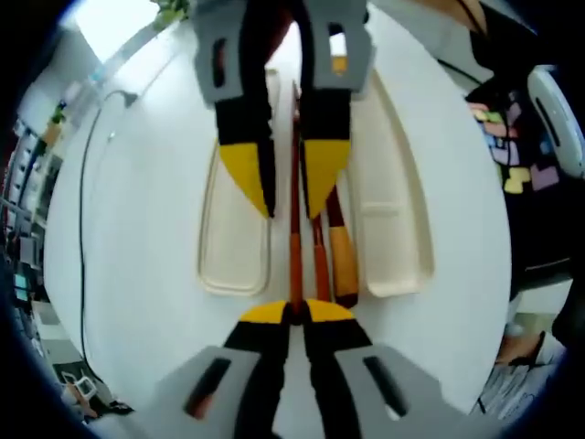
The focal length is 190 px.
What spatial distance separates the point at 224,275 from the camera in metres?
0.129

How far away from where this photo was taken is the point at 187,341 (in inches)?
4.52

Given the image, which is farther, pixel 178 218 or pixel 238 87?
pixel 178 218

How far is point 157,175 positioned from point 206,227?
0.308 ft

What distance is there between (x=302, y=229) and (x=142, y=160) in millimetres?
211

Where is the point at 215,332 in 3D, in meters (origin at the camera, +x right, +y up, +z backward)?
(-0.064, -0.088, -0.117)

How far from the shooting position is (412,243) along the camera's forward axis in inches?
4.96

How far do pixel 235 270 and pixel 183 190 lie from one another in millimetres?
88

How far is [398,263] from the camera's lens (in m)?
0.123

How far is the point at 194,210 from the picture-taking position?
144 mm

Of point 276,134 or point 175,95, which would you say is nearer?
point 276,134

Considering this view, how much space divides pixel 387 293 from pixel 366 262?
2.7 cm

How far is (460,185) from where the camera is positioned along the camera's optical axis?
0.447 ft

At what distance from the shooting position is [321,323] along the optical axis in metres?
0.077

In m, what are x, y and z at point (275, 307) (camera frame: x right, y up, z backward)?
(-0.013, -0.050, -0.097)

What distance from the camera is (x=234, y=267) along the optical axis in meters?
0.130

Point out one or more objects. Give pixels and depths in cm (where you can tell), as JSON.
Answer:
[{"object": "thin red-brown stick", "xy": [294, 255], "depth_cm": 12.4}, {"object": "cream cutlery case", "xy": [233, 241], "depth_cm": 13.5}, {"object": "black cable", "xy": [81, 182]}, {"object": "colourful mat", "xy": [512, 155]}]
